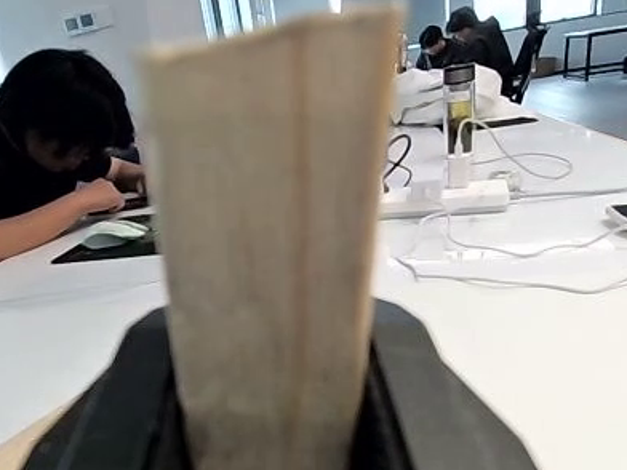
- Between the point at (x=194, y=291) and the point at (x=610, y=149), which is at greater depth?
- The point at (x=610, y=149) is further.
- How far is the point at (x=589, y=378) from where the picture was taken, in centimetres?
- It's 33 cm away.
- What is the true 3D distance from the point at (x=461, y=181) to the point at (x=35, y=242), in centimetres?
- It comes to 74 cm.
